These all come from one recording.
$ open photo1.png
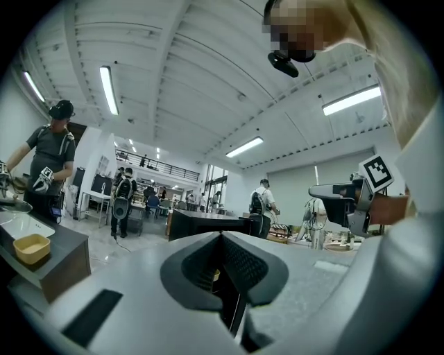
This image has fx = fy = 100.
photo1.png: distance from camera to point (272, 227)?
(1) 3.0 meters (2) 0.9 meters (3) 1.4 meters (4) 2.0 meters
1
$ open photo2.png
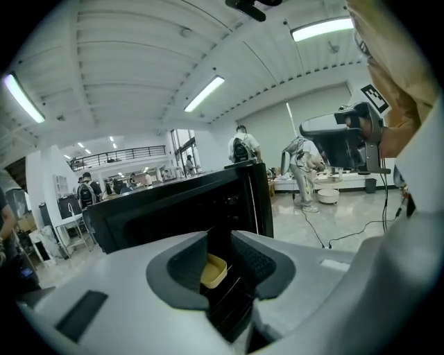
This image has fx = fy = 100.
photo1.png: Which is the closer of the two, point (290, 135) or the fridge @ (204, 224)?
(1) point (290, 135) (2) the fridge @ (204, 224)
2
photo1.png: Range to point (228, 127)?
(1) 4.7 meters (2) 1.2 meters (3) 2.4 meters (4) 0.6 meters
3
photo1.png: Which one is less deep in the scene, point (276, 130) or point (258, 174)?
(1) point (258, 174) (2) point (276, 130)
2
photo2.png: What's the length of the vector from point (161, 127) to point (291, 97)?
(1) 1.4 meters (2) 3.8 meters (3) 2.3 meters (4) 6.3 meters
2
